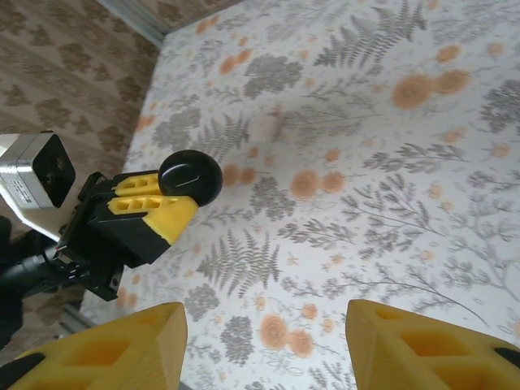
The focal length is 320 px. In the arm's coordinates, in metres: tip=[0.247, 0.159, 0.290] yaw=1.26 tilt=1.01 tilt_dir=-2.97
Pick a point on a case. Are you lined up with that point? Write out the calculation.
Case: at (191, 178)
Going straight down, the gripper lands at: (437, 322)
Gap right in the picture ≈ -0.108 m
Gap up in the picture ≈ 0.100 m
Picture right, in the arm's axes = (cos(yaw), sin(yaw)) = (cos(1.26), sin(1.26)) = (0.306, 0.952)
Picture up, in the arm's axes = (-sin(yaw), cos(yaw)) = (-0.952, 0.306)
Move = gap right · picture right + gap up · picture up = -0.108 · (0.306, 0.952) + 0.100 · (-0.952, 0.306) = (-0.128, -0.072) m
Goal = tip + move = (0.247, 0.159) + (-0.128, -0.072) = (0.119, 0.087) m
Distance to move = √((-0.128)² + (-0.072)²) = 0.147 m
Lined up (within 0.02 m)? 0.147 ≥ 0.02, so no
